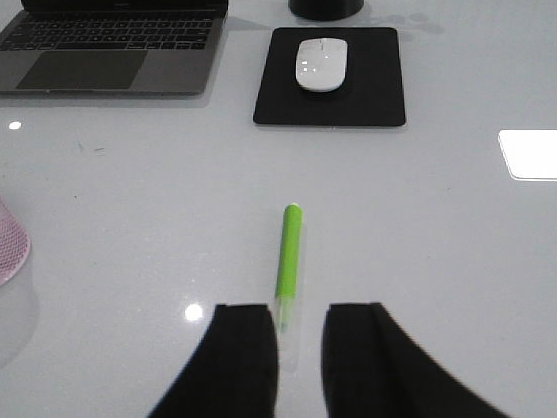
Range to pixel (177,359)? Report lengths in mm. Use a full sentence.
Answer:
Pixel (177,359) has a depth from the camera of 353mm.
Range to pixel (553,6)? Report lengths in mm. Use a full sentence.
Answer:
Pixel (553,6) has a depth from the camera of 669mm.
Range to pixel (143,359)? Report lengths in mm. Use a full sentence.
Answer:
Pixel (143,359) has a depth from the camera of 355mm.
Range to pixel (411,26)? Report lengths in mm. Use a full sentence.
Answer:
Pixel (411,26) has a depth from the camera of 654mm.
